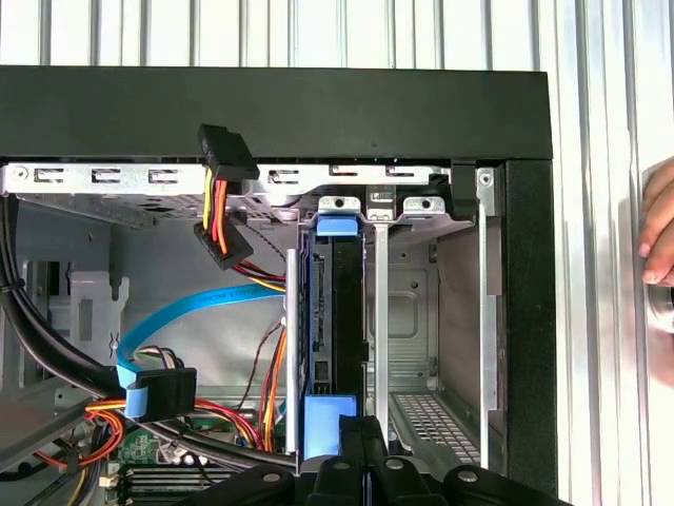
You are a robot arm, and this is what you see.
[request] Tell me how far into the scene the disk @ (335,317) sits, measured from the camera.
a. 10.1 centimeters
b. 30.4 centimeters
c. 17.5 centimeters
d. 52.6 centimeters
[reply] c
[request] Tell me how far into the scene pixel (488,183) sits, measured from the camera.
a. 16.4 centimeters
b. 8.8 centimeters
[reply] a
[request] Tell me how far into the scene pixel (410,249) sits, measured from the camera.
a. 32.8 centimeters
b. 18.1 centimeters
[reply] a
